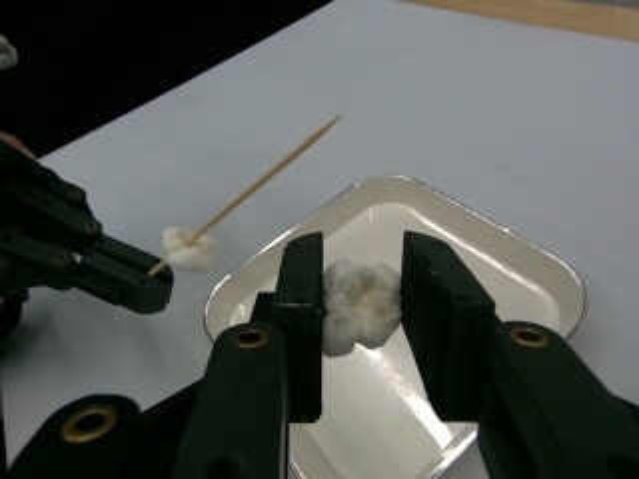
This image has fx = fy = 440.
Query: camera to point (270, 46) longer than camera to point (468, 262)?
Result: Yes
Query: Measure how far point (270, 46) and point (306, 384) are from each other.
Result: Somewhere around 53.4 cm.
Query: Which is at less depth: point (452, 398) or point (118, 282)?
Result: Point (452, 398) is closest.
Query: What's the depth of point (146, 134) in this frame?
Result: The camera is 45.3 cm from point (146, 134).
Query: Which is the far one, point (306, 384) or point (628, 254)?
Result: Point (628, 254), it's more distant.
Query: Measure point (628, 254) to point (468, 262), straight line.
Result: ~7.7 cm
